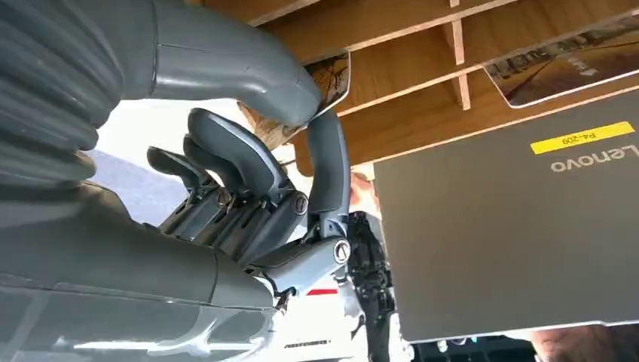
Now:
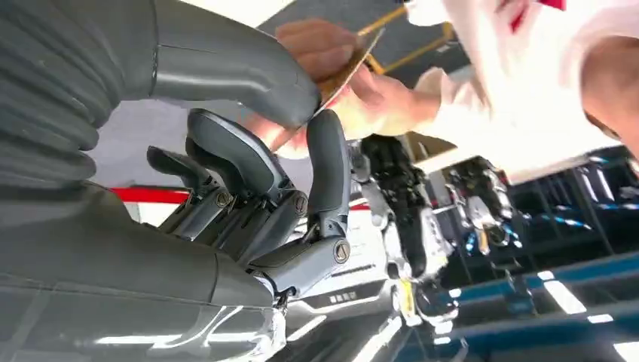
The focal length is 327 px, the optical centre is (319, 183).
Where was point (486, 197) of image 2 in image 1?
hidden
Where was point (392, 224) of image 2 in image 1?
[362, 327]
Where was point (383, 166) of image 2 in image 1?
[360, 264]
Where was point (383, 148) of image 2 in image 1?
[362, 246]
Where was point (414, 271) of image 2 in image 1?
out of view
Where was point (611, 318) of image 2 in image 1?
out of view
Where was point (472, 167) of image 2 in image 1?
hidden
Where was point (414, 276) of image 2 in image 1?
out of view
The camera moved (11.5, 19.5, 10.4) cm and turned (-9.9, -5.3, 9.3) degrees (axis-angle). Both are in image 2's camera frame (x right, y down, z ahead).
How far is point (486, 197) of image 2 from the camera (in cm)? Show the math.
Match in image 1: hidden, so can't triangulate
Depth by eye ≈ 369.7 cm
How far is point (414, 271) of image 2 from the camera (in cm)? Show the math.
Match in image 1: out of view, so can't triangulate
Depth by eye ≈ 176.4 cm
